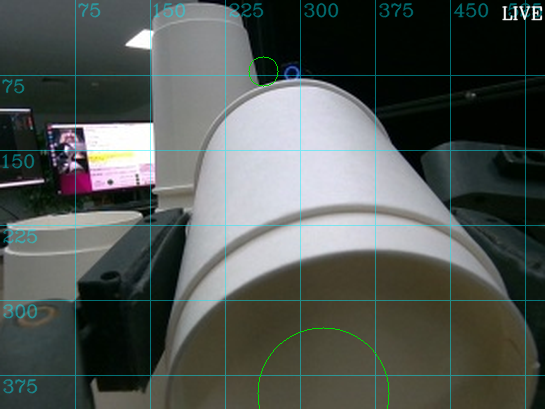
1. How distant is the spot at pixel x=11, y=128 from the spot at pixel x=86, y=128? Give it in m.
Around 0.31 m.
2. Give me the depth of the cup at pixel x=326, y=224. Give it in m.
Roughly 0.06 m from the viewpoint.
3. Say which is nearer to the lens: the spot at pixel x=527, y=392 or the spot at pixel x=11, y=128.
The spot at pixel x=527, y=392 is nearer.
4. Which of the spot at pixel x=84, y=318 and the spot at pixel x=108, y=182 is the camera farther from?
The spot at pixel x=108, y=182 is farther.
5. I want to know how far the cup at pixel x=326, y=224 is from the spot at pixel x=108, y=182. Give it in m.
2.07 m or so.
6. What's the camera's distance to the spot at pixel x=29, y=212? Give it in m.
About 1.87 m from the camera.
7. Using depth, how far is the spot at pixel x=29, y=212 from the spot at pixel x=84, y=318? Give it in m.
Somewhere around 2.15 m.
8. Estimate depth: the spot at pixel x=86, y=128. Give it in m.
It's roughly 1.87 m from the lens.
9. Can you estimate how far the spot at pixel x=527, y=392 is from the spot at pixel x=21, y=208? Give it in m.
That's roughly 2.19 m.
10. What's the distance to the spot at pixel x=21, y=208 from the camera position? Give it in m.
Looks like 1.85 m.
